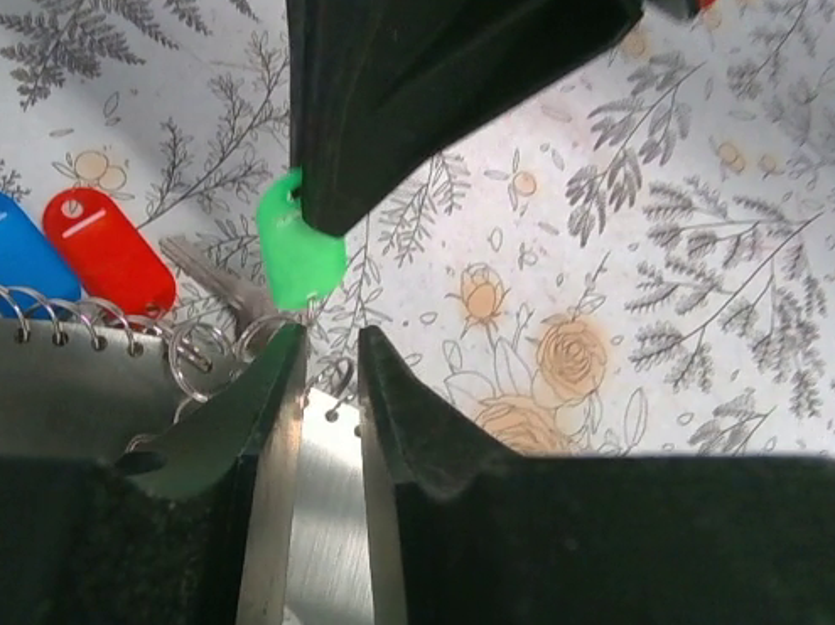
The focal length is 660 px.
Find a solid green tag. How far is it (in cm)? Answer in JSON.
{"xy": [304, 260], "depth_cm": 16.3}
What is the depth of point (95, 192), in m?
0.200
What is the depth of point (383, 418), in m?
0.093
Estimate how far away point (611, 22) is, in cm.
12.6
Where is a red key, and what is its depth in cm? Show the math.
Pixel: (95, 238)
Endpoints: (58, 194), (156, 314)
Size in the image = sqrt((156 - 58)^2 + (314 - 194)^2) = 155 px
Physical size: about 4.7 cm
Distance from the camera = focal length * physical size / size in the image = 660 * 4.7 / 155 = 20.0 cm
